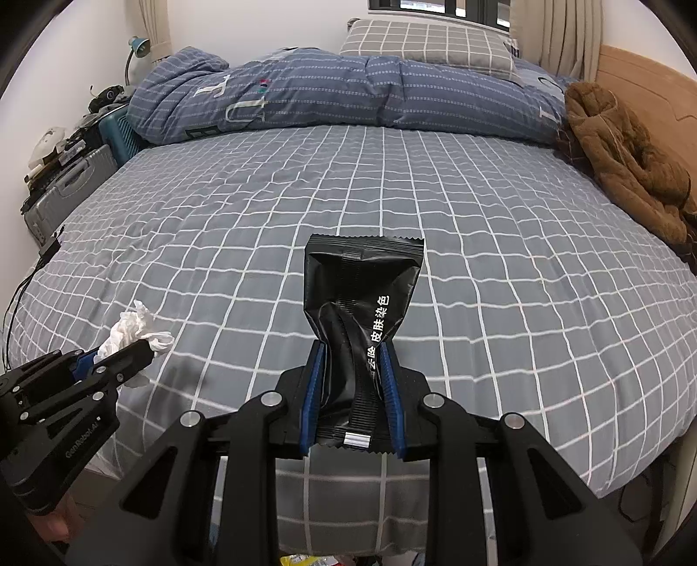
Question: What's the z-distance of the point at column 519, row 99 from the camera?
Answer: roughly 55.2 centimetres

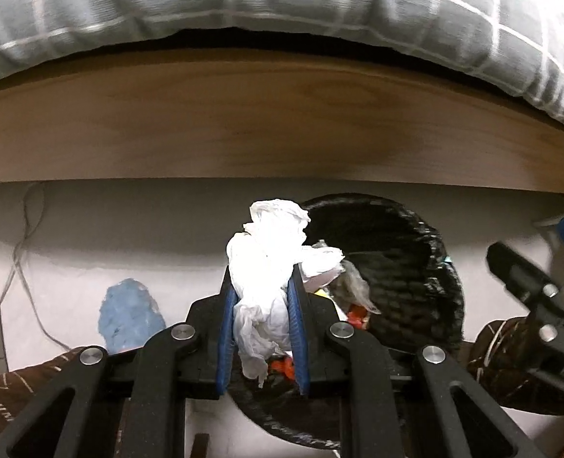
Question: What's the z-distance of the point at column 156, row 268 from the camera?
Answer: roughly 50.4 centimetres

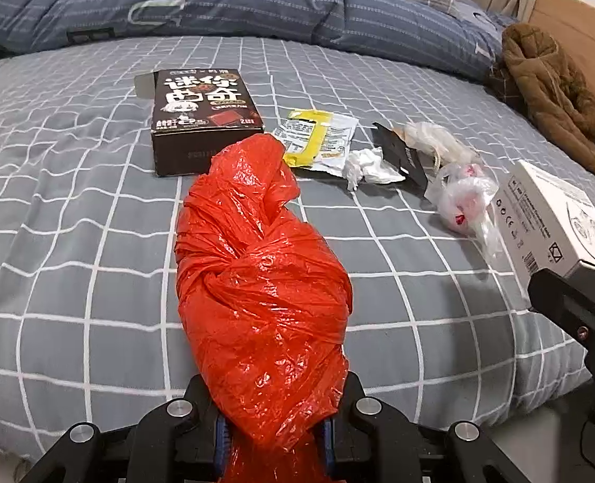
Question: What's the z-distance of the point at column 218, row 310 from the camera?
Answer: roughly 8.0 centimetres

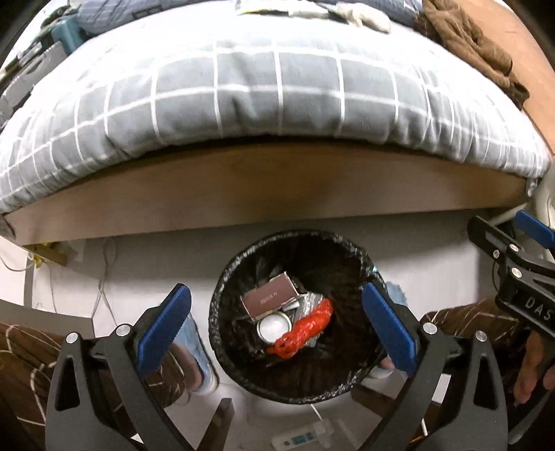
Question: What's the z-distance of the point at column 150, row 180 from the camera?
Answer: roughly 20.9 centimetres

